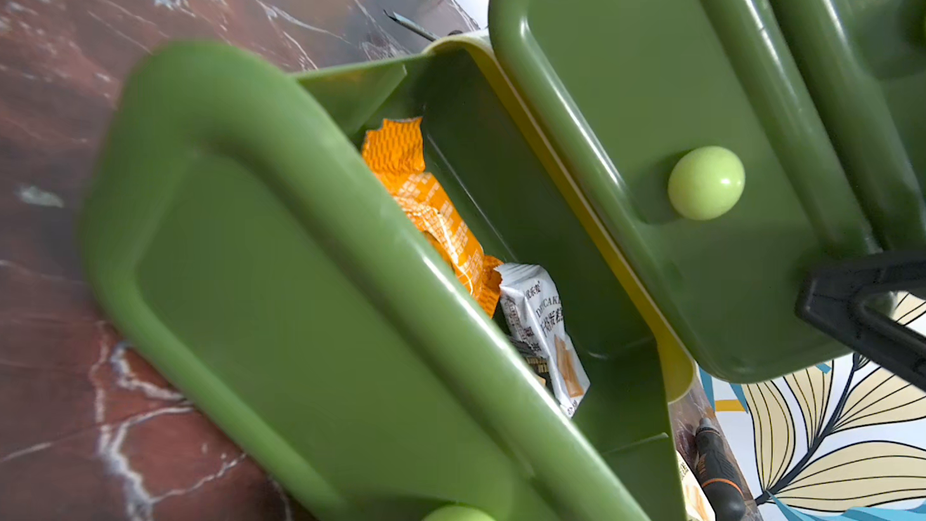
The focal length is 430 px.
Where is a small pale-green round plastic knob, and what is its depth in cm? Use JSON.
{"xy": [708, 174], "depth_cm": 15.1}
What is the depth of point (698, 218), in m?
0.160
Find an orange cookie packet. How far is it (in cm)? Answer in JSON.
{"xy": [391, 152], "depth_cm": 16.7}
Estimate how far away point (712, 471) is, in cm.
36.9
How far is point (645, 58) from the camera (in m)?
0.150
